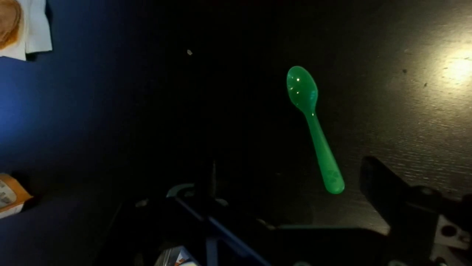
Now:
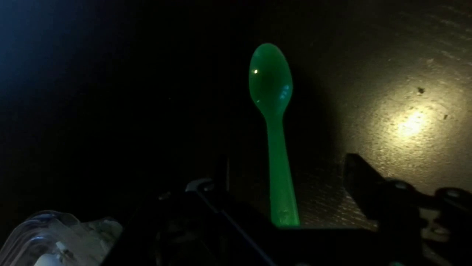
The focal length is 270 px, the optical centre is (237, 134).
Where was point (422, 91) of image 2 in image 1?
[405, 71]
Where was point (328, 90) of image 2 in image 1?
[342, 84]
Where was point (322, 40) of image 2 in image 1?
[330, 53]
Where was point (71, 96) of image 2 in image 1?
[175, 126]
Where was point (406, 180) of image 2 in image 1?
[408, 131]
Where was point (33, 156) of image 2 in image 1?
[160, 168]
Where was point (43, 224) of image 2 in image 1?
hidden
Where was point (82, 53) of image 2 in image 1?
[176, 97]
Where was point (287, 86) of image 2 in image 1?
[313, 91]
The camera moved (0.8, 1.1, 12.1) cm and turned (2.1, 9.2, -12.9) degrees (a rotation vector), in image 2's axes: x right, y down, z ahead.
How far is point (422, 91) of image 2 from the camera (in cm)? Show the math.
Match in image 1: (405, 71)
Lens distortion: small
With the camera's turn undone = (405, 71) rotated by (-2.1, -9.2, 12.9) degrees = (357, 117)
Shift in x = 357 − 422 = -65 px
Pixels from centre = 357 − 237 = 120 px
Depth = (focal length × move right − pixels from centre × move ahead) ÷ shift = (270 × 0.8 − 120 × 12.1) ÷ (-65) = (216 − 1452) ÷ (-65) = -1236 ÷ (-65) = 19.0 cm
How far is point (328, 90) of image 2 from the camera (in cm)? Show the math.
Match in image 1: (342, 84)
Lens distortion: small
With the camera's turn undone = (342, 84) rotated by (-2.1, -9.2, 12.9) degrees = (301, 115)
Shift in x = 301 − 328 = -27 px
Pixels from centre = 301 − 237 = 64 px
Depth = (focal length × move right − pixels from centre × move ahead) ÷ shift = (270 × 0.8 − 64 × 12.1) ÷ (-27) = (216 − 774.4) ÷ (-27) = -558.4 ÷ (-27) = 20.7 cm
